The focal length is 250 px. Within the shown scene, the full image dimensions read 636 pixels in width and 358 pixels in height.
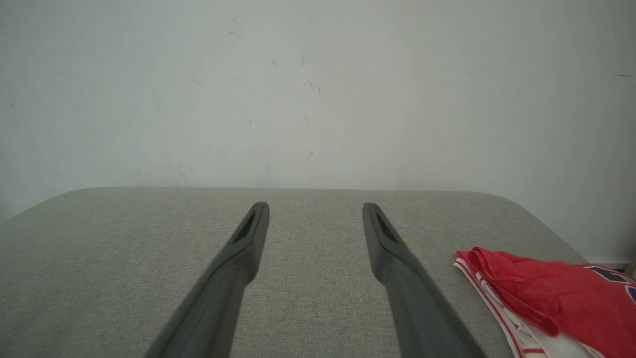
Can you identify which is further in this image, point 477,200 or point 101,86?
point 101,86

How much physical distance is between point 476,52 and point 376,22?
8.48 inches

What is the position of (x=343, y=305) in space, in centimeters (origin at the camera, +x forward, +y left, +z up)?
(26.1, -2.9, -13.7)

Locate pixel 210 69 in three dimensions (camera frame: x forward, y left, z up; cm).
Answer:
(57.8, 24.9, 25.5)

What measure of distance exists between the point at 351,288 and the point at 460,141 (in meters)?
0.475

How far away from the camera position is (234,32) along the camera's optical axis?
1.760 ft

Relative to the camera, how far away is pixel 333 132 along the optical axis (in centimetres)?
60.8

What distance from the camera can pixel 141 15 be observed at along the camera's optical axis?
0.543 metres

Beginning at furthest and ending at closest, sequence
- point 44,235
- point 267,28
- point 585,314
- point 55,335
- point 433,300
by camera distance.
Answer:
point 267,28
point 44,235
point 55,335
point 585,314
point 433,300

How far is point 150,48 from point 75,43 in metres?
0.216

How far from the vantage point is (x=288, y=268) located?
307 millimetres

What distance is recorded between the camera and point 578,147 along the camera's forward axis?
0.547 meters

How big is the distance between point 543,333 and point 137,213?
58.7cm

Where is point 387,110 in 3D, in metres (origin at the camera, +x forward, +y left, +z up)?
(0.569, -0.166, 0.154)

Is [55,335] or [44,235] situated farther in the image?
[44,235]

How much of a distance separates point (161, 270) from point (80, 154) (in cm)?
71.6

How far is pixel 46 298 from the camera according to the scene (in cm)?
27.8

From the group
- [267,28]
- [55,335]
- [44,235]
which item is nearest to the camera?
[55,335]

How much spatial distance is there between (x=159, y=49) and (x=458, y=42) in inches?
26.25

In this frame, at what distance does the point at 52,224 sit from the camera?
0.430 m

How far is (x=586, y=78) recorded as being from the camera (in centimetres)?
48.5

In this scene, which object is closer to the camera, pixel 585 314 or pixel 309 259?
pixel 585 314

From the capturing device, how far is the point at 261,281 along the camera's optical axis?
0.290 m
